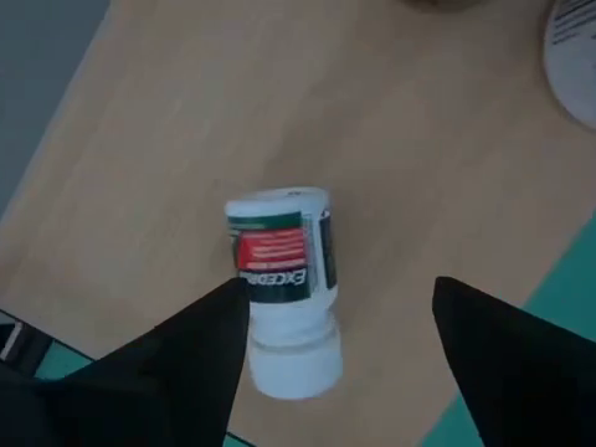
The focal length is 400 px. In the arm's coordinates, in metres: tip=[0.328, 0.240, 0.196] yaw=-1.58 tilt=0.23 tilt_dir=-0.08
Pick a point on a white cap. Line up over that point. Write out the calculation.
White cap: at (296, 371)
Spot straight below the gripper: (336, 277)
Gap right in the image ≈ -0.014 m
Gap up in the image ≈ -0.030 m
Image right, in the arm's axes = (cos(yaw), sin(yaw)) = (cos(-1.58), sin(-1.58)) = (-0.009, -1.000)
Image up, in the arm's axes = (-sin(yaw), cos(yaw)) = (1.000, -0.009)
Move = gap right × image right + gap up × image up = -0.014 × (-0.009, -1.000) + (-0.030) × (1.000, -0.009) = (-0.030, 0.014) m
Goal = tip + move = (0.328, 0.240) + (-0.030, 0.014) = (0.298, 0.254) m
Distance to move = √((-0.030)² + 0.014²) = 0.033 m
Lined up before moving (within 0.02 m)? 0.033 ≥ 0.02, so no
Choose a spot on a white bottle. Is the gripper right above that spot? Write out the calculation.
White bottle: at (279, 217)
Spot straight below the gripper: (336, 277)
Gap right in the image ≈ -0.018 m
Gap up in the image ≈ 0.020 m
Image right, in the arm's axes = (cos(yaw), sin(yaw)) = (cos(-1.58), sin(-1.58)) = (-0.009, -1.000)
Image up, in the arm's axes = (-sin(yaw), cos(yaw)) = (1.000, -0.009)
Move = gap right × image right + gap up × image up = -0.018 × (-0.009, -1.000) + 0.020 × (1.000, -0.009) = (0.020, 0.018) m
Goal = tip + move = (0.328, 0.240) + (0.020, 0.018) = (0.348, 0.258) m
Distance to move = √(0.020² + 0.018²) = 0.027 m
Lined up (within 0.02 m)? 0.027 ≥ 0.02, so no
